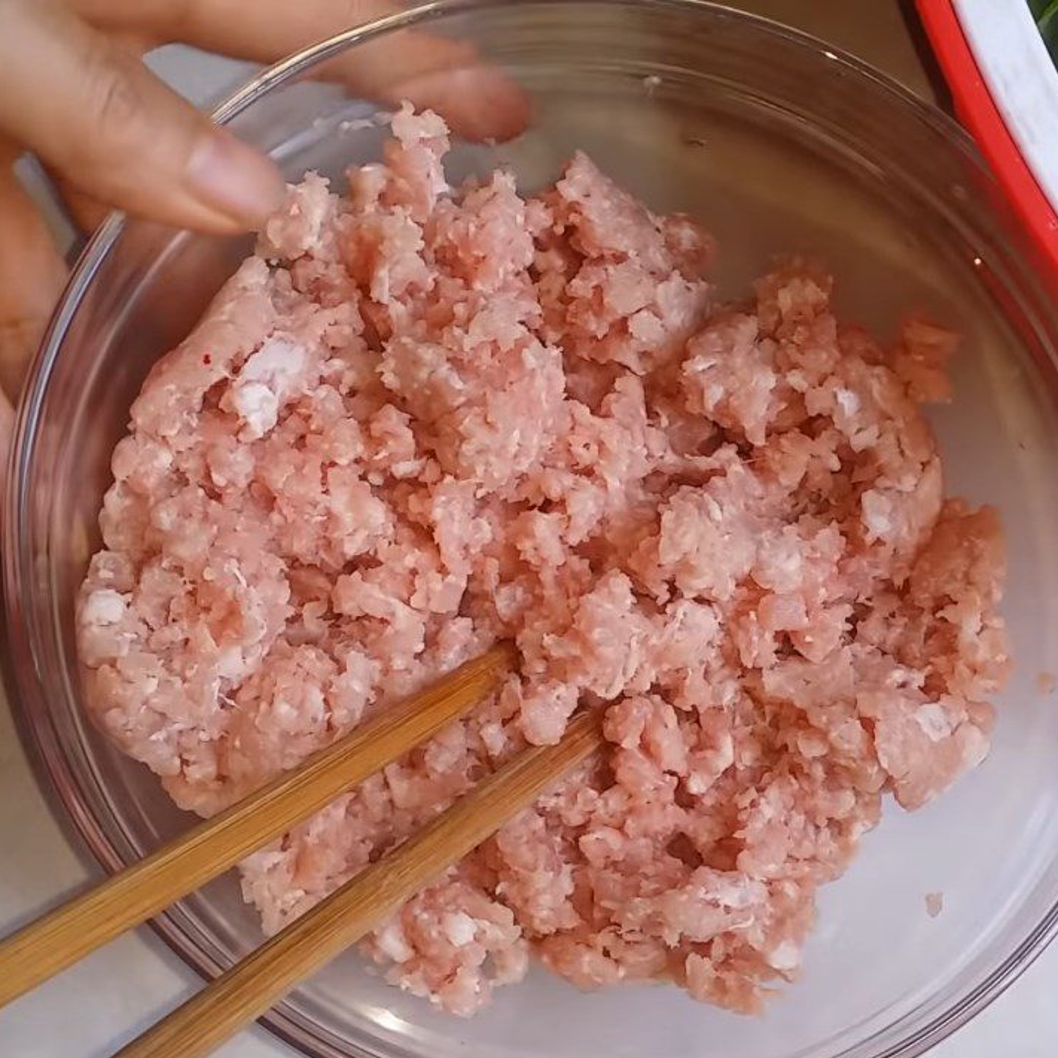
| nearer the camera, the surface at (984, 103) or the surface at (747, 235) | the surface at (984, 103) |
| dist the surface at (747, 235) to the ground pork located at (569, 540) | 60 millimeters |
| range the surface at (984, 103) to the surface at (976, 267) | 63 millimeters |
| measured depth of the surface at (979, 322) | 294 millimeters |
